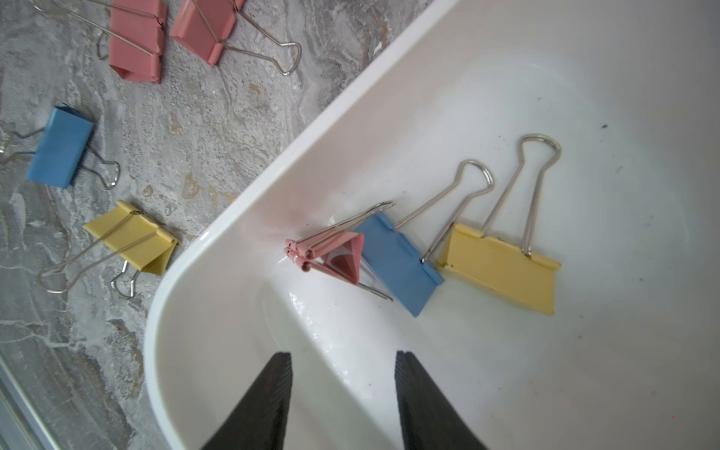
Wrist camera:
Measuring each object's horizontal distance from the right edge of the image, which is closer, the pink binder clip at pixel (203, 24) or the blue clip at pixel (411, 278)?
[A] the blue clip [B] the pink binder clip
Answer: [A] the blue clip
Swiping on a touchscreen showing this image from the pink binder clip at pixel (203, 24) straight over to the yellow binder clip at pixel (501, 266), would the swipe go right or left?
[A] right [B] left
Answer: [A] right
